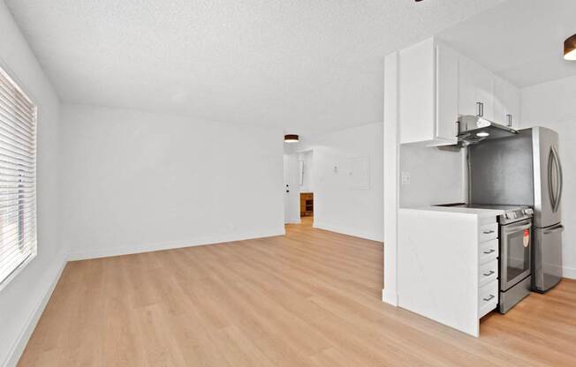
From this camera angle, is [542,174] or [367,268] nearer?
[542,174]

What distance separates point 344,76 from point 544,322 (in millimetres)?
3063

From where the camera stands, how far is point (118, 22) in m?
2.28

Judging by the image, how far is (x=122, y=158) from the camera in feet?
15.9

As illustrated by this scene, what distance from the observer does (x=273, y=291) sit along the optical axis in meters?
3.10

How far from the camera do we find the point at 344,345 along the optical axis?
6.73 ft

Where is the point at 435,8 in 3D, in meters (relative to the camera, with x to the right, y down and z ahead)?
(1.10, -1.30, 2.12)

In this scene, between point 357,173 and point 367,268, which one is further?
point 357,173

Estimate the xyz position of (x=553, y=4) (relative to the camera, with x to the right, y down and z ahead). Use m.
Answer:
(1.96, -1.32, 2.11)

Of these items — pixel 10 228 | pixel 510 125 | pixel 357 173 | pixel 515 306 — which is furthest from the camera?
pixel 357 173

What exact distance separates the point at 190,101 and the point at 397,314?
13.1 ft

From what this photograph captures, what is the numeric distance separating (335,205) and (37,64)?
18.7ft

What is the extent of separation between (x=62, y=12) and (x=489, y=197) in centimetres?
452

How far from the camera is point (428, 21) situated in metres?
2.29

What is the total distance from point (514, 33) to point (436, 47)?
652 mm

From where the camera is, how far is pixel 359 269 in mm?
3871

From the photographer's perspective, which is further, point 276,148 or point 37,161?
point 276,148

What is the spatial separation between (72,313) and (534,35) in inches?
192

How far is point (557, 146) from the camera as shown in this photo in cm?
343

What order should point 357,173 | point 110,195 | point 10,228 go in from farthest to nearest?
point 357,173, point 110,195, point 10,228

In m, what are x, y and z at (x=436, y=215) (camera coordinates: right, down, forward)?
(1.28, 0.28, 2.45)

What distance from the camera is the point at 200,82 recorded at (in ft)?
12.0

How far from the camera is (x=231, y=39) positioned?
256cm
